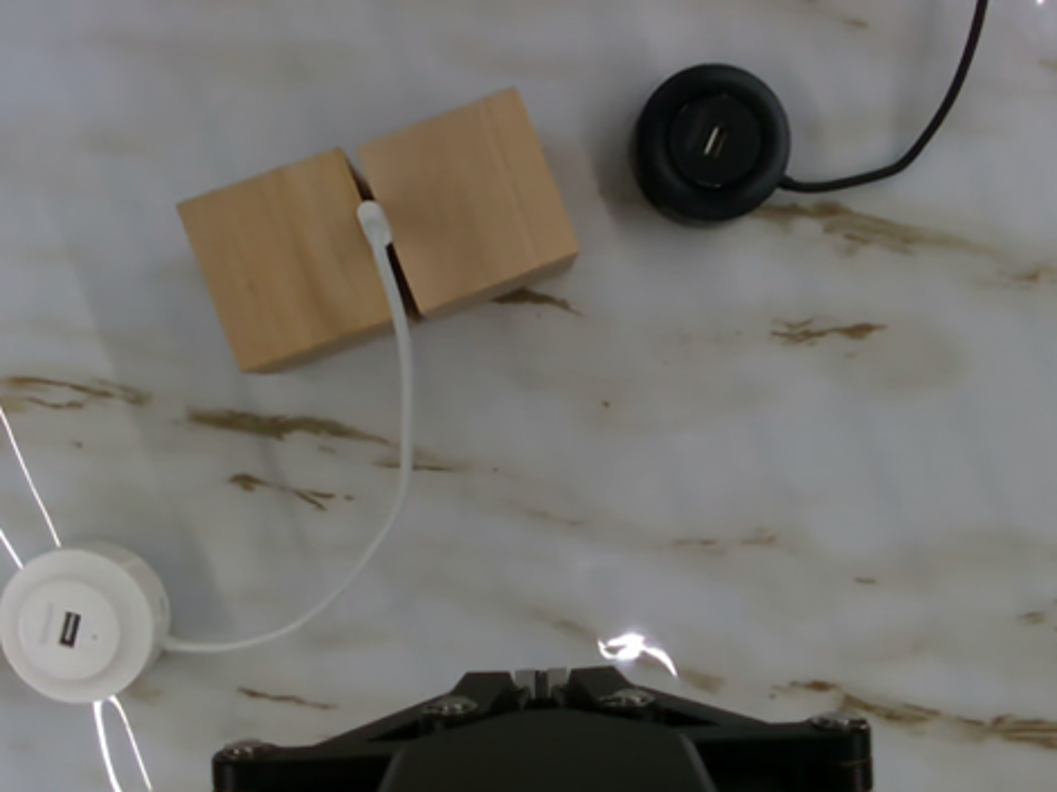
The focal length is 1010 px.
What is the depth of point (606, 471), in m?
0.413
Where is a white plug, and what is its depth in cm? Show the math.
Location: (82, 604)
Opposite edges: (24, 678), (141, 561)
Apparent span = sqrt((141 - 24)^2 + (678 - 561)^2) = 165 px
Actual span ≈ 6.1 cm
Depth = focal length * actual span / apparent span = 1010 * 6.1 / 165 = 37.3 cm
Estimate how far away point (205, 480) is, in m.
0.405
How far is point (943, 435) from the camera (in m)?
0.418
